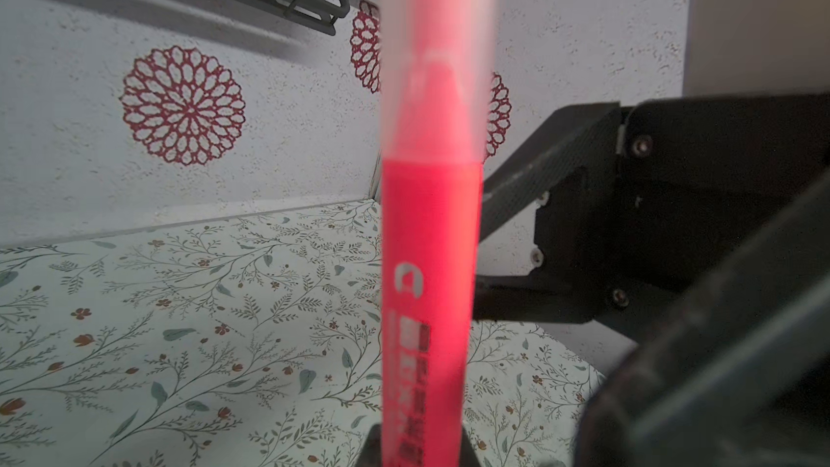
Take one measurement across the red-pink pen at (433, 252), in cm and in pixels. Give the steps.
Real span ~ 1.4 cm
Edges: (382, 251), (475, 254)
Span in pixels = sqrt((475 - 382)**2 + (254 - 251)**2) = 93 px
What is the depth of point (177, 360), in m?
0.37
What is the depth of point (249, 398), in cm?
36.5
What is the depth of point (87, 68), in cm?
41.2
